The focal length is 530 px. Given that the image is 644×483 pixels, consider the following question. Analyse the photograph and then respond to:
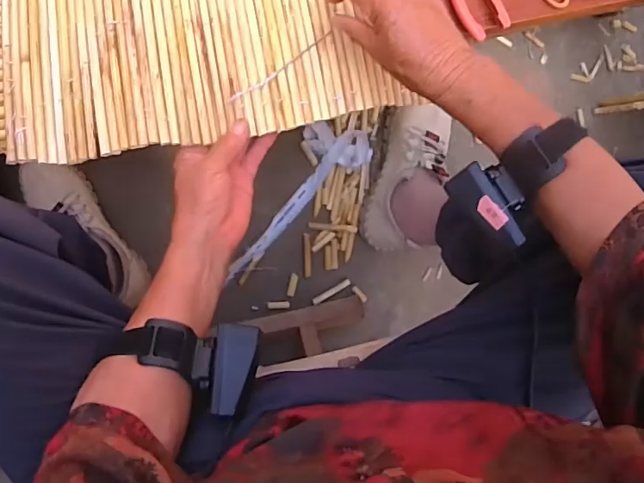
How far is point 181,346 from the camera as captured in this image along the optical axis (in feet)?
1.16

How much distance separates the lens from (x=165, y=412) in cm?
33.7

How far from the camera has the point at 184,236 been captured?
401 mm

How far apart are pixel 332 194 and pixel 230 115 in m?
0.28

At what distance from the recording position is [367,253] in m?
0.72

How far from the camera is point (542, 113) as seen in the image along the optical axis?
1.112ft

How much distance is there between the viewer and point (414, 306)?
77.9 cm

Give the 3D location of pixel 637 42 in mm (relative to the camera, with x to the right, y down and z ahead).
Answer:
(576, -311, 772)

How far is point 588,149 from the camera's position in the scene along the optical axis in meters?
0.32

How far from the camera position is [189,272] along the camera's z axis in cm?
39.1

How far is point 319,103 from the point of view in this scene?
1.522 ft

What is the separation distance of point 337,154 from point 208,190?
1.040 feet

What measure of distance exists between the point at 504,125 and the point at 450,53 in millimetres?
67

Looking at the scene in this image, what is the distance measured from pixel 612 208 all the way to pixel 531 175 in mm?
64

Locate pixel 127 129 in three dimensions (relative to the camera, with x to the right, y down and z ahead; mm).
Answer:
(-162, -91, 414)

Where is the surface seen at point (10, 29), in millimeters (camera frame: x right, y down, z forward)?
(-272, -178, 378)
